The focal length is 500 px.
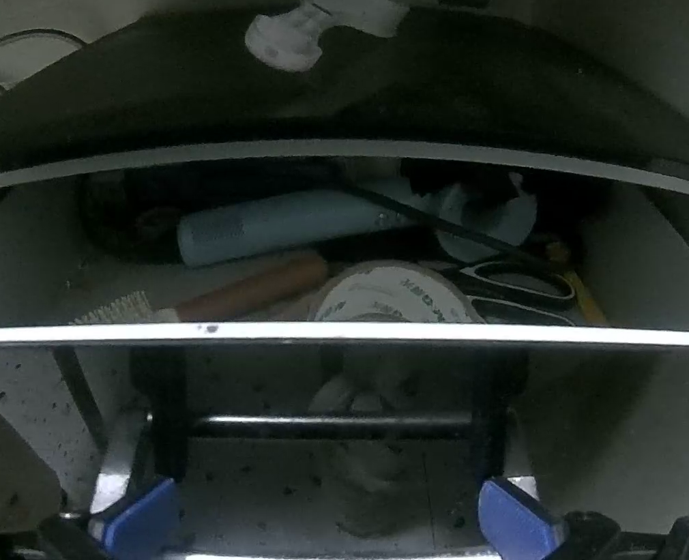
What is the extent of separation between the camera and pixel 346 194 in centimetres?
35.4

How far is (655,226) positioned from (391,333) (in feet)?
0.842

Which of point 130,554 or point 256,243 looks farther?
point 256,243

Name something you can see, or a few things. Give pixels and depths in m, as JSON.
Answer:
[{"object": "tape roll", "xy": [389, 299], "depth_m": 0.275}, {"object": "light blue tube", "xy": [280, 229], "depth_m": 0.351}, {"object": "wooden-handled brush", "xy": [252, 294], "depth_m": 0.311}]

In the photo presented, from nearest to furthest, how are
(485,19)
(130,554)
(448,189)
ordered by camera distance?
(130,554) → (448,189) → (485,19)

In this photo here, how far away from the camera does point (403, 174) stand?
370 mm

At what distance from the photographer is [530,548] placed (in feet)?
0.296

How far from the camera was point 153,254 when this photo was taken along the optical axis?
36.1 cm

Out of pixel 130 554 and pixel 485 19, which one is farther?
pixel 485 19

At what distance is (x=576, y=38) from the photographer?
1.440 ft

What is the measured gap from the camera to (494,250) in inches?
13.81

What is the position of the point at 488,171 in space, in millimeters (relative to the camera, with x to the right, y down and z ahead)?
(95, -74, 325)

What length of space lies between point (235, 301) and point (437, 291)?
0.404 feet

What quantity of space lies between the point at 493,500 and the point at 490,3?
57.7 centimetres

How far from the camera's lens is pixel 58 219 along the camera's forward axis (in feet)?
1.079

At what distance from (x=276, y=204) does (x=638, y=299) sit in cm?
25.1

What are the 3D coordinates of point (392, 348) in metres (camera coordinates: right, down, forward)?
(0.009, 0.013, 0.095)

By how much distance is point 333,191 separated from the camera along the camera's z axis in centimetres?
35.8
